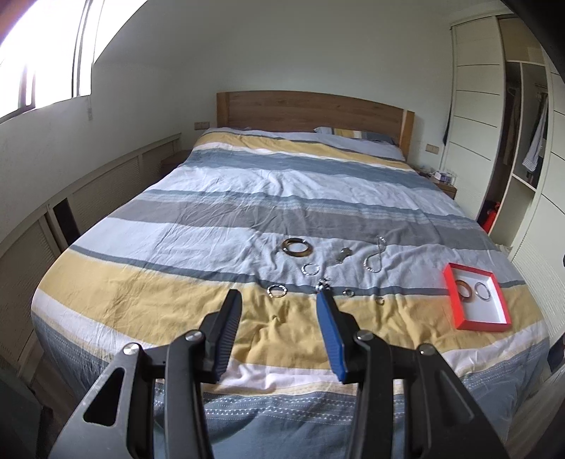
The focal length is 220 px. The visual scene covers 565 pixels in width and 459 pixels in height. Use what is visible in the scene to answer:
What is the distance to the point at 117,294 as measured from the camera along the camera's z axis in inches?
14.72

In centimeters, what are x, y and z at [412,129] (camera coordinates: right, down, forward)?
(125.6, -103.1, 158.4)

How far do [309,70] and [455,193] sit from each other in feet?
5.831

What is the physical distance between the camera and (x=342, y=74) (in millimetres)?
1474

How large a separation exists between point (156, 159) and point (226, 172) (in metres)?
1.104

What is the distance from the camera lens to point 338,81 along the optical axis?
4.985ft

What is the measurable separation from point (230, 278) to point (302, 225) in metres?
0.292

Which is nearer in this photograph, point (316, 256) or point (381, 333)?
point (381, 333)

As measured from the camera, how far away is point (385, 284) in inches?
18.37

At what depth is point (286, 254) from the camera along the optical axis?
542mm

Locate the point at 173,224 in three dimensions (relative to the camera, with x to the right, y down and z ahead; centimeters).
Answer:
(-32.9, -4.1, 61.8)

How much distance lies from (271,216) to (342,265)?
0.282 meters

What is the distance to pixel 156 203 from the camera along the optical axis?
73.7 cm

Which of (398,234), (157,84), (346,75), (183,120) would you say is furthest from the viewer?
(183,120)

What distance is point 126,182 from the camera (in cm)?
129.9

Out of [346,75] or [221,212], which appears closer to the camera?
[221,212]

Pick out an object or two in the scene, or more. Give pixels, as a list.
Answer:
- red box [484,312]
- silver hoop [481,291]
- silver chain [374,260]
- brown bangle [296,247]

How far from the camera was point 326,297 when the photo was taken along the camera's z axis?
0.347 feet
